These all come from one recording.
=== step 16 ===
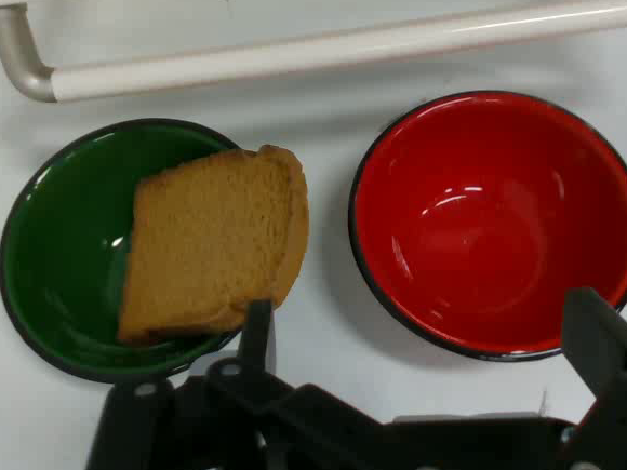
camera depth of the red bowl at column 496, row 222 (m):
0.394
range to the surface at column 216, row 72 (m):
0.321
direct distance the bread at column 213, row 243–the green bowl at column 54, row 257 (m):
0.105
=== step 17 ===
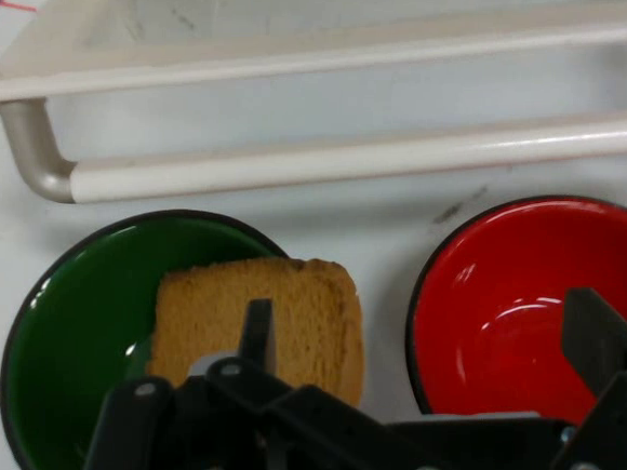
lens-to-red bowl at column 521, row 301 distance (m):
0.352
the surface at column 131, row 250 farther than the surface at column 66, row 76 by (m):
0.083
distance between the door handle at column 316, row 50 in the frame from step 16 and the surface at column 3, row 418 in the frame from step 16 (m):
0.269
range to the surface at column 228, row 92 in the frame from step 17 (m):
0.432
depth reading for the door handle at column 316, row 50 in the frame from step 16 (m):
0.317
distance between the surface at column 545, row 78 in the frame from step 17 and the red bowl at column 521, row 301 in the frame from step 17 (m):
0.155
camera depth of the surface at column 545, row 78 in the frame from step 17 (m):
0.418
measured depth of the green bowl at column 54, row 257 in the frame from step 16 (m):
0.377
